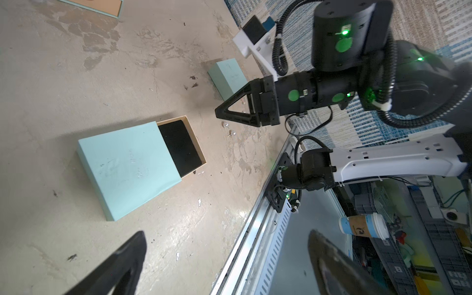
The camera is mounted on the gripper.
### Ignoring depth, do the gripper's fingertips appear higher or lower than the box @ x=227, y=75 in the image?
Lower.

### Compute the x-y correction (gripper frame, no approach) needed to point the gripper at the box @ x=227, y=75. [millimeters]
3 millimeters to the left, then 44 millimeters up.

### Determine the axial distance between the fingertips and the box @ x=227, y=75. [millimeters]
Approx. 361 millimeters.

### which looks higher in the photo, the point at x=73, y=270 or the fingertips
The fingertips.

